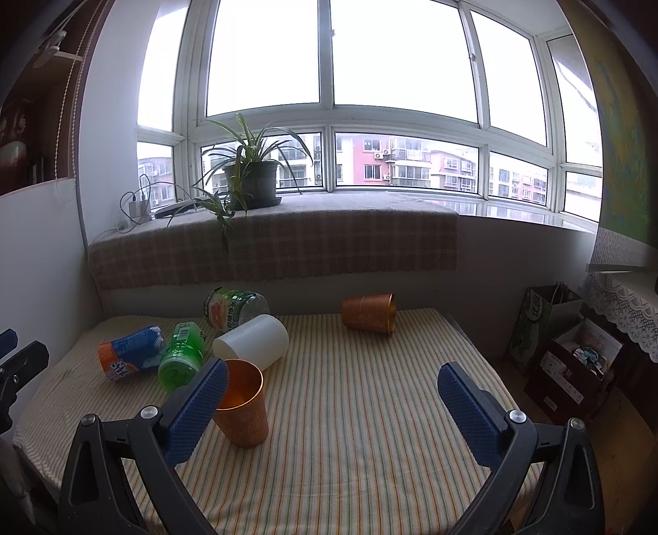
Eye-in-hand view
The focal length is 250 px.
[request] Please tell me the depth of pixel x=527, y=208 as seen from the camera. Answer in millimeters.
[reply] 1223mm
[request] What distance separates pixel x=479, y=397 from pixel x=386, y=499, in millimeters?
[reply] 193mm
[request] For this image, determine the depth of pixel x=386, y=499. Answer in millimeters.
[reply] 174mm
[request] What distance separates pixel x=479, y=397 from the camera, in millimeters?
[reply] 74mm
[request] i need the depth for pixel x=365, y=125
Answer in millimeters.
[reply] 1050mm
